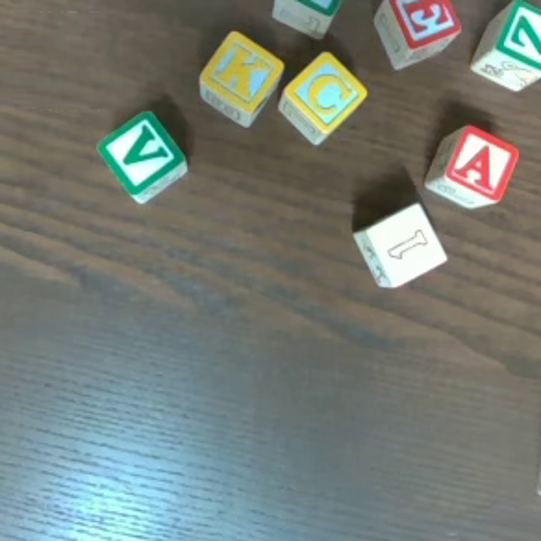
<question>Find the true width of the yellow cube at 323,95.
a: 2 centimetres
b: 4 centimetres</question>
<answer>b: 4 centimetres</answer>
